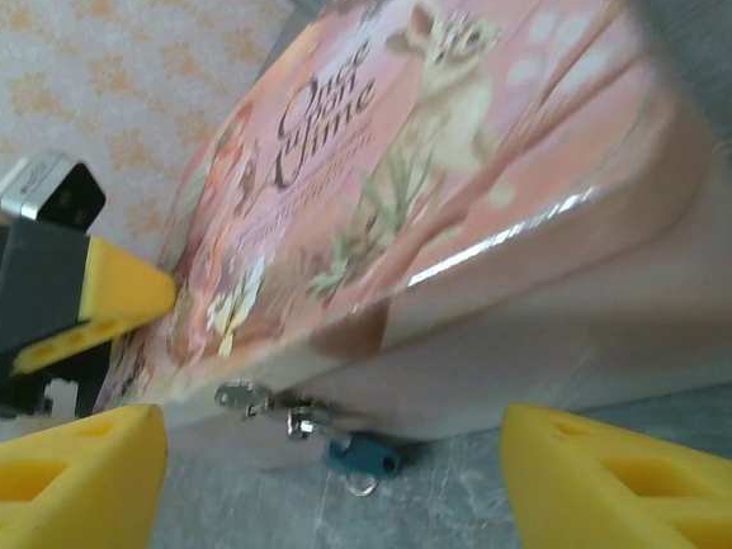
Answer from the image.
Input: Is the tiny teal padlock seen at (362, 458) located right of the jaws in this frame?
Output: yes
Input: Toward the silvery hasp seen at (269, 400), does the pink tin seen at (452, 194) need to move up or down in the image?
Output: down
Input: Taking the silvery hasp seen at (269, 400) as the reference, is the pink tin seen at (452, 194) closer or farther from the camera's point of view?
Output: closer
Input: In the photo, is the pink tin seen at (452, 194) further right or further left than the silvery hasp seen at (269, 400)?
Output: right
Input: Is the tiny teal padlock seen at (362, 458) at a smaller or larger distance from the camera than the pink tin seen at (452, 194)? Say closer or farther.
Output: farther
